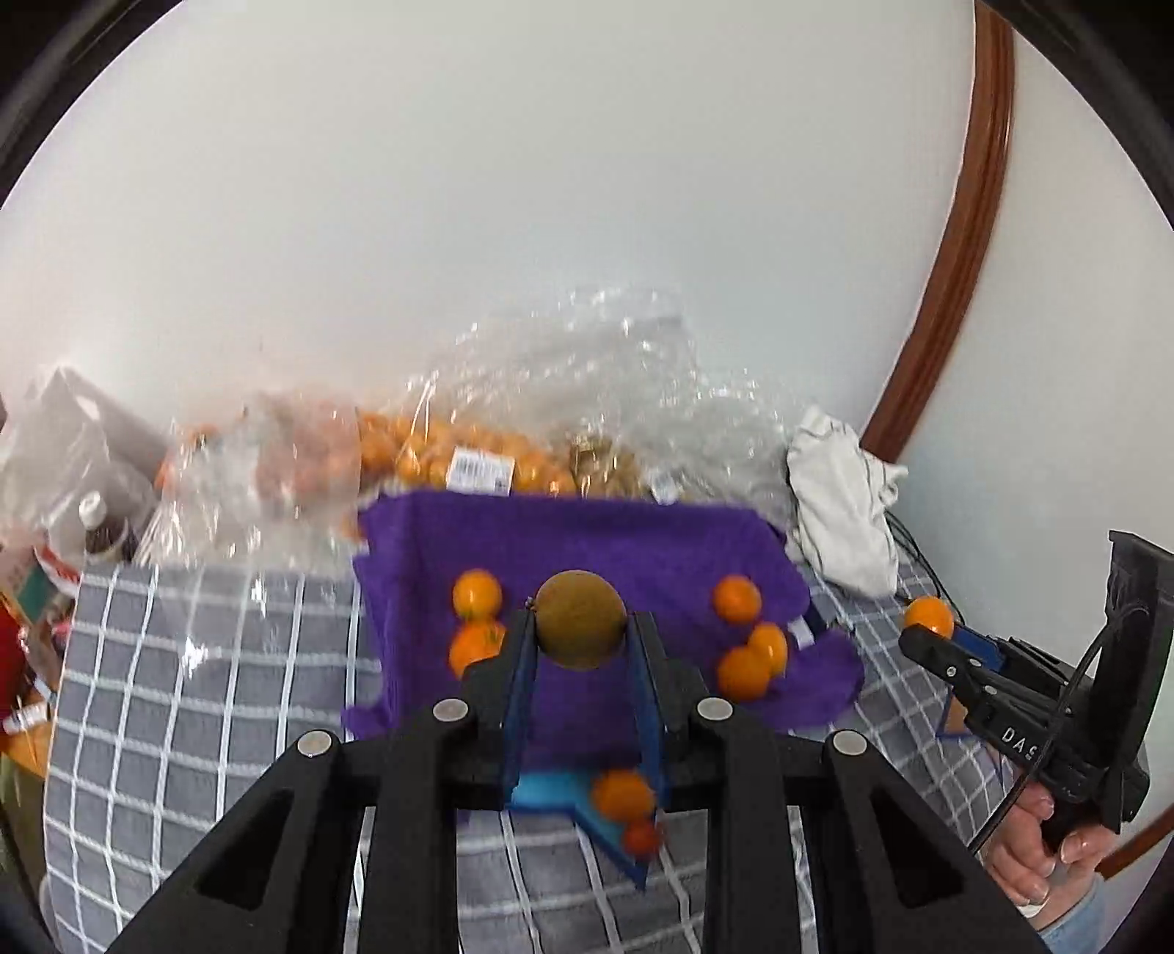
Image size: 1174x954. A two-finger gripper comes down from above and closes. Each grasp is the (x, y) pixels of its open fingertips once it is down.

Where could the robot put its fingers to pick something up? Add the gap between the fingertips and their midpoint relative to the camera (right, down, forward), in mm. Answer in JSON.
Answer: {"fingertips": [[689, 602], [768, 610]], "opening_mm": 78, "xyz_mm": [125, 81, 354]}

